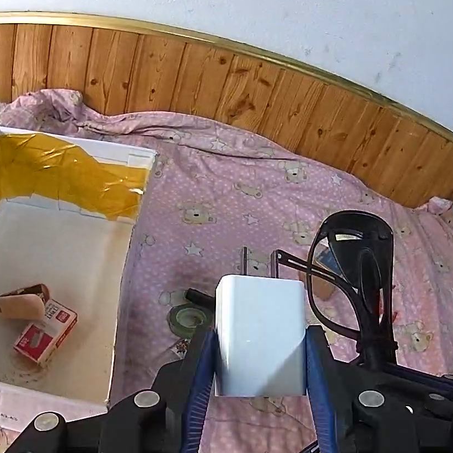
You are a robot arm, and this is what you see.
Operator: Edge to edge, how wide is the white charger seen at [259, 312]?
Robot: 2.9 cm.
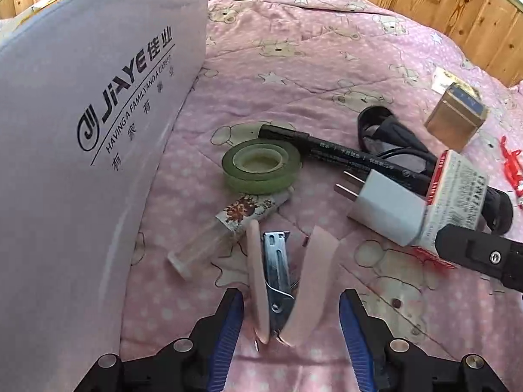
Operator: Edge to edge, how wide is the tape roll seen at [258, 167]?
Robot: 4.6 cm.
